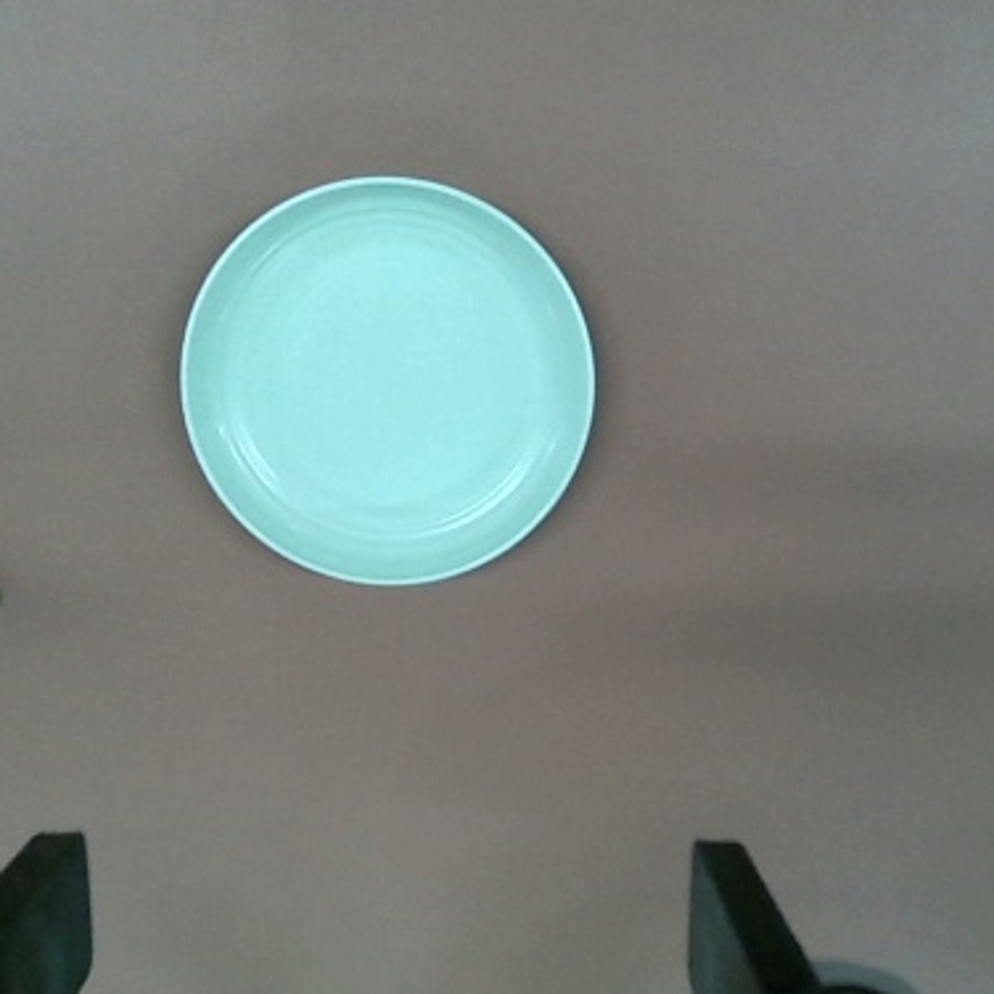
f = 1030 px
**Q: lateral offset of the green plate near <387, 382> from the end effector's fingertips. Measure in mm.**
Roughly 25 mm to the left for the green plate near <387, 382>.

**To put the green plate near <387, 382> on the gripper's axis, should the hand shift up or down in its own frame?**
In the gripper frame, pointing straight at the green plate near <387, 382> requires the gripper to move up.

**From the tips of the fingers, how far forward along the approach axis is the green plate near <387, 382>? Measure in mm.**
About 356 mm along the axis.

